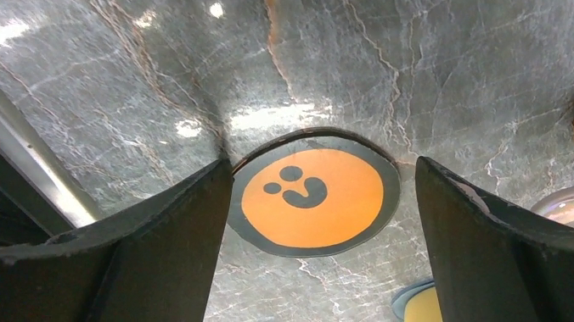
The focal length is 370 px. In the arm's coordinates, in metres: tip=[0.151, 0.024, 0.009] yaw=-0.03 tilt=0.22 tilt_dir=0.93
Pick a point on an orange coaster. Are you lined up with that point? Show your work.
Orange coaster: at (316, 190)
Where the gripper would land: (319, 158)
Error right in the picture ≈ -0.002 m
Error up in the picture ≈ -0.021 m
Picture right, in the arm's axes = (cos(yaw), sin(yaw)) = (cos(-0.03), sin(-0.03)) = (1.000, -0.030)
Picture up, in the arm's axes = (-sin(yaw), cos(yaw)) = (0.030, 1.000)
Move = error right × picture right + error up × picture up = -0.002 × (1.000, -0.030) + (-0.021) × (0.030, 1.000) = (-0.003, -0.021) m
New position = tip + move = (0.151, 0.024) + (-0.003, -0.021) = (0.148, 0.003) m
Length of the move = √((-0.003)² + (-0.021)²) = 0.021 m
Lined up (within 0.02 m)? 0.021 ≥ 0.02, so no
